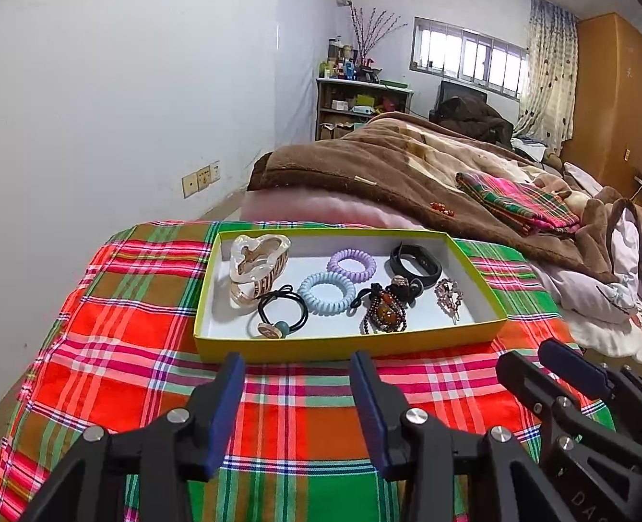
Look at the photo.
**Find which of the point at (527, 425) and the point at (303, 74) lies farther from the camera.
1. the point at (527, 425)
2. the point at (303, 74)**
2. the point at (303, 74)

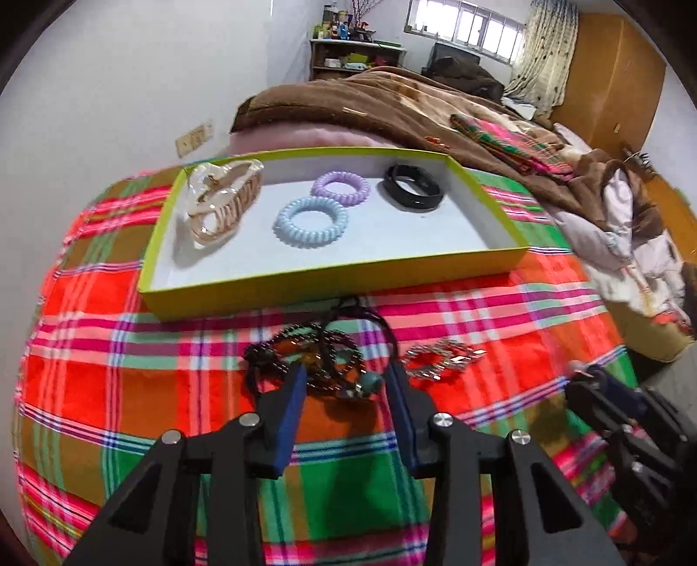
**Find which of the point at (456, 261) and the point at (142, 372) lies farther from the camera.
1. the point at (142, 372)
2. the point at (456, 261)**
2. the point at (456, 261)

